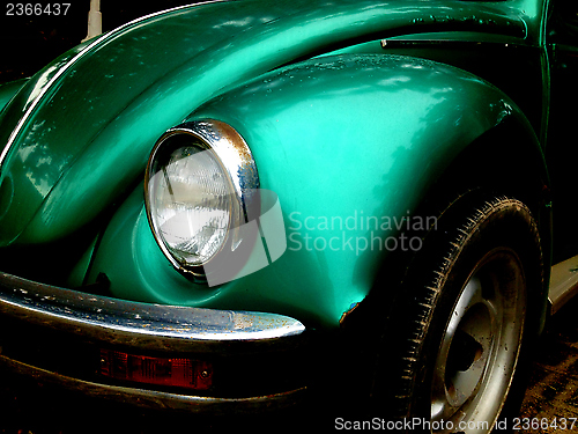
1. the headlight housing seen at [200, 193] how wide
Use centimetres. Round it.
Somewhere near 20 centimetres.
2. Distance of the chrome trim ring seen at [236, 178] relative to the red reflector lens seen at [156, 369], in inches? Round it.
Looks like 10 inches.
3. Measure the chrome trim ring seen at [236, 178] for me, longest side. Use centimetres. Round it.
I'd say 20 centimetres.
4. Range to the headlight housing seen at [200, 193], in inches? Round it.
Around 40 inches.
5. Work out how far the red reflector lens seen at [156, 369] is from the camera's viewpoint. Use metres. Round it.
1.00 metres, roughly.
